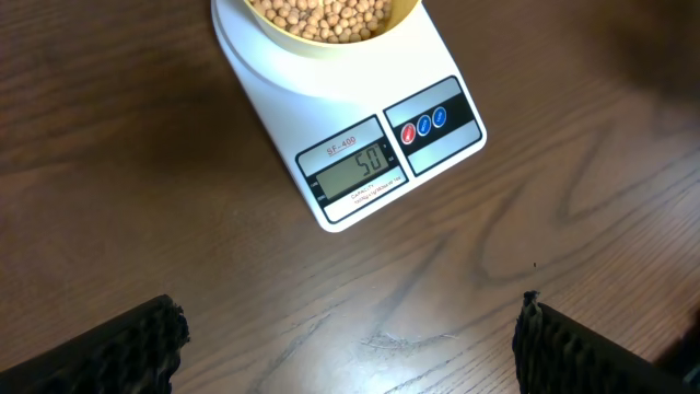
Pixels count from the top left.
> I'm wondering how far the point at <241, 304> is from the point at <308, 119>.
A) 8.5 cm
B) 13.7 cm
B) 13.7 cm
> distance from camera to the point at <469, 236>?
A) 47.0 cm
B) 17.4 cm
C) 77.3 cm
D) 28.6 cm
D) 28.6 cm
> Does the point at <139, 107> appear deeper in the image than the point at <512, 234>?
A) Yes
B) No
B) No
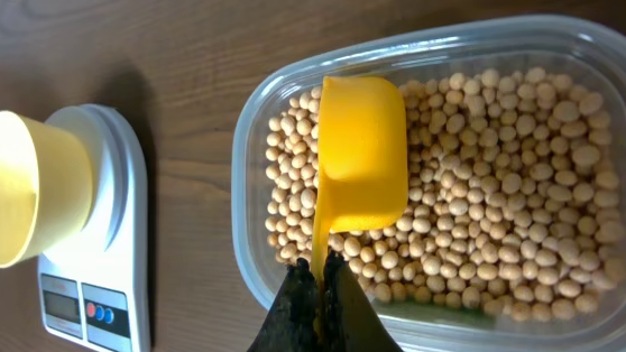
> I'm wondering how far the point at <568, 51> is from the point at <328, 34>.
A) 9.9 cm
B) 14.9 cm
B) 14.9 cm
> distance from camera to the point at <568, 51>?
A) 6.1 cm
B) 11.6 cm
B) 11.6 cm
> Does the point at <190, 33> appear deeper in the image than the point at <489, 350>?
A) Yes
B) No
A) Yes
